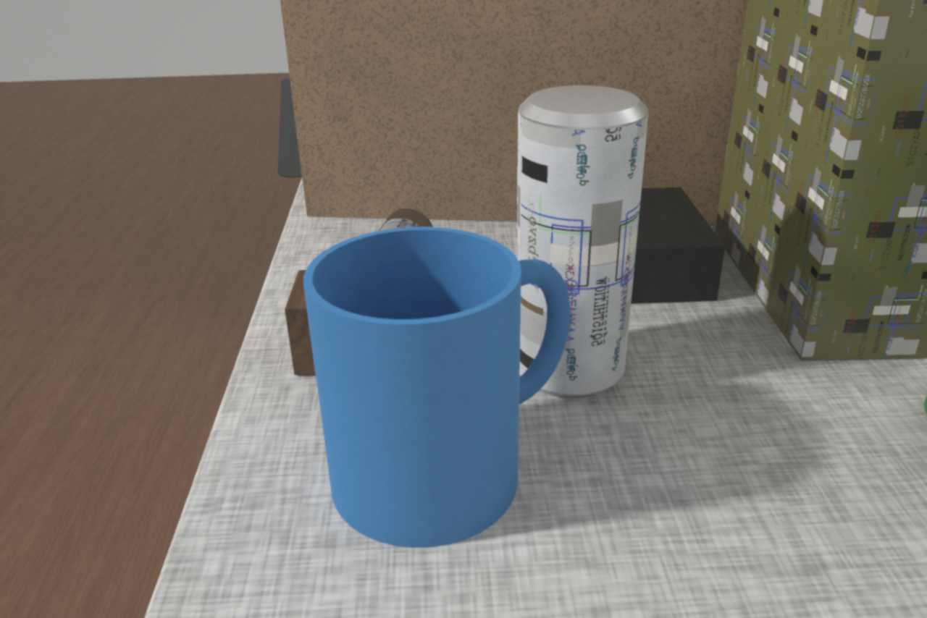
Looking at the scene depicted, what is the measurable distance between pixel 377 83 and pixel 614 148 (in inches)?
9.89

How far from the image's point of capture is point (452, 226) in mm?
556

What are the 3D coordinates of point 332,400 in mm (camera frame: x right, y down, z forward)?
(-45, 32, 280)

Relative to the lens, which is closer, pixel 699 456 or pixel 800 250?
pixel 699 456

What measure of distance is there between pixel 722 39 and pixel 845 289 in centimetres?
18.9

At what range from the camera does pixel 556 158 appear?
32.0 cm

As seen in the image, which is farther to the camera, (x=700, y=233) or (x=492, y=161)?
(x=492, y=161)

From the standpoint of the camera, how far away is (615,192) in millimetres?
326

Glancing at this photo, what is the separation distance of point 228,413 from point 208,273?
2.388 m

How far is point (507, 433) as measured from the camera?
0.295 metres

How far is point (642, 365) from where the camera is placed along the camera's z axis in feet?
1.314

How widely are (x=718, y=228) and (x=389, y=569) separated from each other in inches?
13.30

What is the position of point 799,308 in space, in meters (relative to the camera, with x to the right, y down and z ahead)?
(0.166, 0.000, 0.399)

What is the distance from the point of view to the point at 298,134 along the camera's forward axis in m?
0.546

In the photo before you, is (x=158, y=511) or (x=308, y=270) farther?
(x=158, y=511)

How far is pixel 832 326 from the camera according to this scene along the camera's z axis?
0.390 m

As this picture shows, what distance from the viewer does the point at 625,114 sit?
31.5cm

